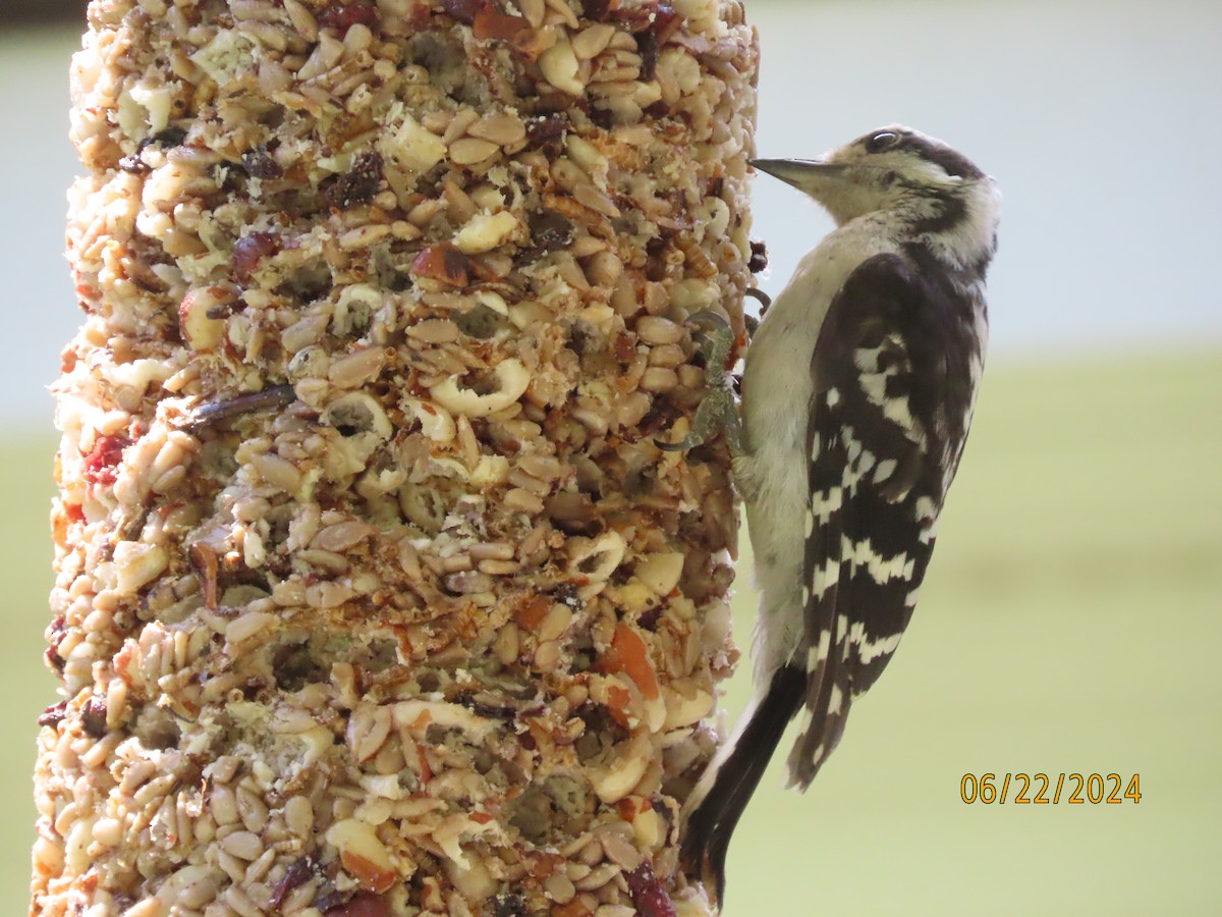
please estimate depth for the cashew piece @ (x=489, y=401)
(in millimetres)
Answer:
361 mm
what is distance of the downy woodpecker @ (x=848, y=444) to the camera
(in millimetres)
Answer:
441 mm
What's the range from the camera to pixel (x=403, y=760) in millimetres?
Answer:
356 mm
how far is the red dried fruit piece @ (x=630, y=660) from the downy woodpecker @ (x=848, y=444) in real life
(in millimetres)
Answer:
90 mm
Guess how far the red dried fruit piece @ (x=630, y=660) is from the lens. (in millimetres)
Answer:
374 mm
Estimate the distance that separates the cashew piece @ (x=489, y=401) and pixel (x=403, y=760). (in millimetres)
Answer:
62 mm
